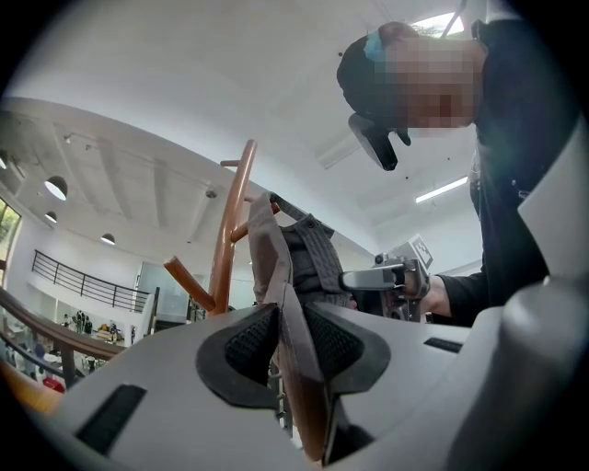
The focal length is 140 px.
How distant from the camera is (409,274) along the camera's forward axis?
13.5 centimetres

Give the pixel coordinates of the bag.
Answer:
(312, 258)

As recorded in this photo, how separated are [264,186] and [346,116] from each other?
1.519m

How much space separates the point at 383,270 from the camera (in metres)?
0.149

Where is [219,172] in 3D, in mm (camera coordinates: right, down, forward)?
(-541, -452, 883)

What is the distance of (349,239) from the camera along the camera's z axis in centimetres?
190.0

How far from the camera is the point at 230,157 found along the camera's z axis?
2.994ft

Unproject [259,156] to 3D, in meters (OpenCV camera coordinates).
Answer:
(-0.305, -0.674, 1.085)

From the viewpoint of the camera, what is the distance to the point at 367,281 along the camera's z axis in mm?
155

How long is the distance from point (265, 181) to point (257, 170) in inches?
4.46

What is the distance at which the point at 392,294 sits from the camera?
14.9 centimetres

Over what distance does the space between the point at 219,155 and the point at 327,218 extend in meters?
1.238

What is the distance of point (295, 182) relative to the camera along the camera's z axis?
134.9 centimetres

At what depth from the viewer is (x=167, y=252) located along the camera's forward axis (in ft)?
9.005

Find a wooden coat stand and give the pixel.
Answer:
(228, 231)

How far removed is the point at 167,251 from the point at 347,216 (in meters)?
4.108
